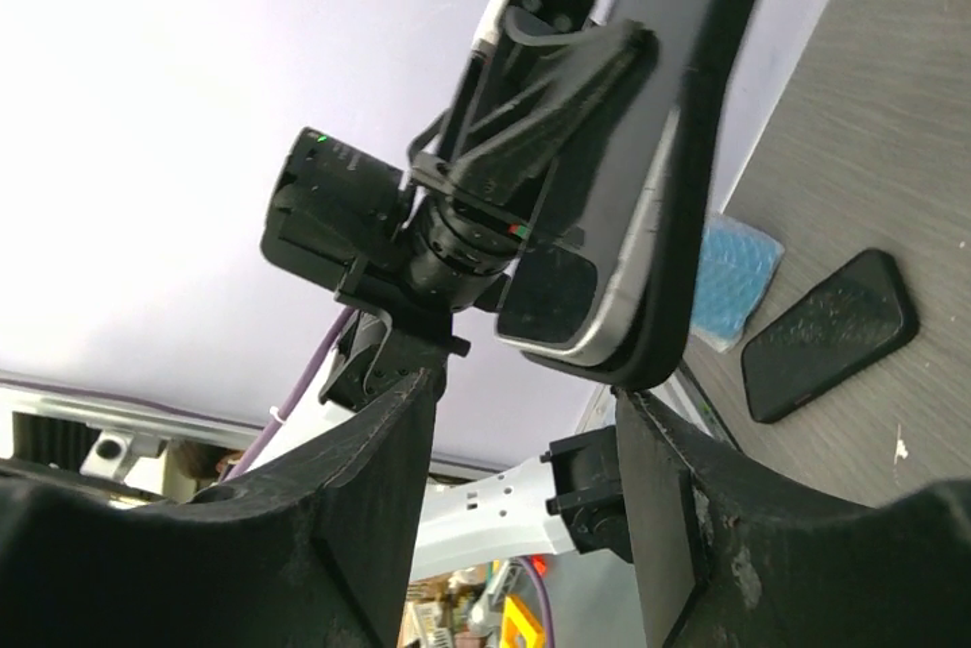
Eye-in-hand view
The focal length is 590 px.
Relative to the jaws, the side-to-side position of the phone at (851, 323) is 22 cm to the right.
Moving straight along its axis, the tool tip reaches the level of the phone at (851, 323) after 17 cm.
